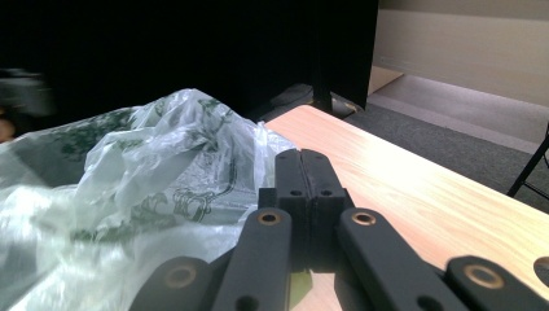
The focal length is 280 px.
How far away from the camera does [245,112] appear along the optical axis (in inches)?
67.34

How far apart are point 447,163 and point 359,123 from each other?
1.831 feet

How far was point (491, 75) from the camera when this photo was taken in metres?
1.31

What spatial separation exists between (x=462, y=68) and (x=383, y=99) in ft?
1.92

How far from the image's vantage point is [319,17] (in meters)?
1.53

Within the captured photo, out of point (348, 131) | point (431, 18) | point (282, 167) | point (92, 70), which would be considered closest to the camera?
point (282, 167)

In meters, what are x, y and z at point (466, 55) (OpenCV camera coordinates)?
(0.929, -0.479, 1.344)

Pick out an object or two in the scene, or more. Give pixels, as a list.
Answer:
- bag film [128,188]

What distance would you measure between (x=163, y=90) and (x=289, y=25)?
0.79 meters

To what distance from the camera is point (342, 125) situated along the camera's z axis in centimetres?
63.4

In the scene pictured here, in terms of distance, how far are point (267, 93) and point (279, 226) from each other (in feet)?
5.69

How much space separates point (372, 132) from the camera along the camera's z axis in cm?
167.2

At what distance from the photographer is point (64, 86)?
1.09 meters

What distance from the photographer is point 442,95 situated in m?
1.85

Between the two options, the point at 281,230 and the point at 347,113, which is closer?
the point at 281,230

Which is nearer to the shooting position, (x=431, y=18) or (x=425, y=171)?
(x=425, y=171)

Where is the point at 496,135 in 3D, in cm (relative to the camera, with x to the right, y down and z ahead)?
(117.0, -10.1, 146.6)

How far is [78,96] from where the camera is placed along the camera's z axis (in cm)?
113.3
